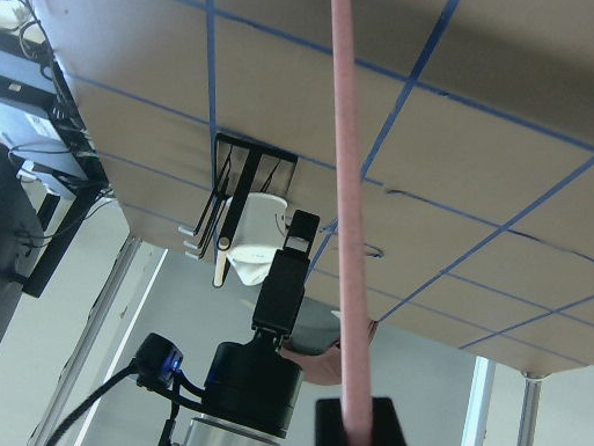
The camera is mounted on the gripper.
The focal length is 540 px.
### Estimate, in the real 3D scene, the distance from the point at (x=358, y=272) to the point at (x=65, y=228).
Going straight from the point at (x=358, y=272) to the point at (x=65, y=228) covers 123.9 centimetres.

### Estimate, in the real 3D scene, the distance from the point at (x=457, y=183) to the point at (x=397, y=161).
Going straight from the point at (x=457, y=183) to the point at (x=397, y=161) covers 9.2 centimetres.

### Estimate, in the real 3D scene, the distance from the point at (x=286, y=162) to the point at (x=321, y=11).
Going straight from the point at (x=286, y=162) to the point at (x=321, y=11) covers 31.4 centimetres.

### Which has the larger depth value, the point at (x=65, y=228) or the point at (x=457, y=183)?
Of the two, the point at (x=65, y=228) and the point at (x=457, y=183), the farther is the point at (x=65, y=228).

